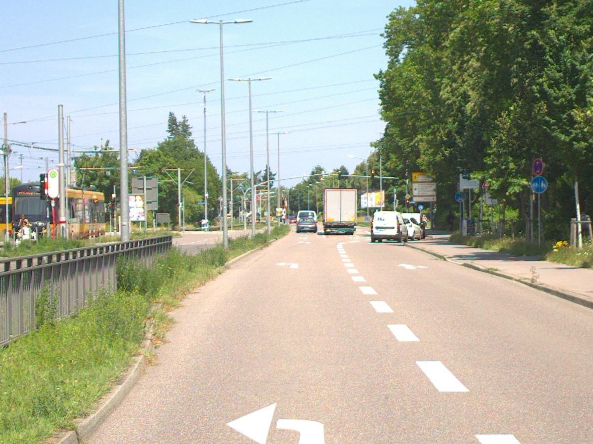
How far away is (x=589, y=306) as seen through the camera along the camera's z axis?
94.8 ft

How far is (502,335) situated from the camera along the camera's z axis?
21.9m

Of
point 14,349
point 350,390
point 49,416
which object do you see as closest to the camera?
point 49,416

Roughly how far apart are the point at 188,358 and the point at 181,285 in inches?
458

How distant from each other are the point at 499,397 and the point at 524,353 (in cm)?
487

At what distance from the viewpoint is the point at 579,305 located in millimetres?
28717

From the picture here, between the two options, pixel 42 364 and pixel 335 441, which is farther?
pixel 42 364

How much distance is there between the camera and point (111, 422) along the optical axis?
12.1 m

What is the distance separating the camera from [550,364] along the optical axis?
17722mm

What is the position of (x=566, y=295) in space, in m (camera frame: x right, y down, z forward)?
(5.12, 1.38, 32.39)

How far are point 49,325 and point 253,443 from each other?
275 inches

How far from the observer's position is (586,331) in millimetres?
22730

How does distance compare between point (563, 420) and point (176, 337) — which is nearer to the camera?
point (563, 420)

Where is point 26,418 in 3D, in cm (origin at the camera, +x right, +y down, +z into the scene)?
(-180, 131, 1149)

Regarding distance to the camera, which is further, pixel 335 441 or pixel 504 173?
pixel 504 173

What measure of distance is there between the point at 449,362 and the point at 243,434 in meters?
6.16

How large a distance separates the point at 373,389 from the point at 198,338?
627cm

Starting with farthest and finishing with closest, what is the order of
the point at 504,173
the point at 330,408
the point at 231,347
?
1. the point at 504,173
2. the point at 231,347
3. the point at 330,408

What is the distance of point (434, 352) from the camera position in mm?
18984

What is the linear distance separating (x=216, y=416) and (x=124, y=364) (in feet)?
8.72

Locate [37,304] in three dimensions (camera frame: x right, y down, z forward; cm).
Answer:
(-277, 87, 1834)

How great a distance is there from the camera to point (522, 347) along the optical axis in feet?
65.3

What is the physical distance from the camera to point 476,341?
2076cm
